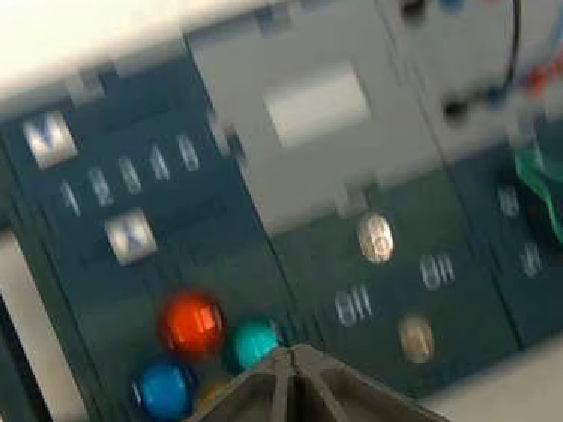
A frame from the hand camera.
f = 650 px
What gripper opening do I need for the red button, in inches?
Approx. 1.2 inches
Find the depth of the red button. Report lengths in inches.
Approx. 11.9 inches
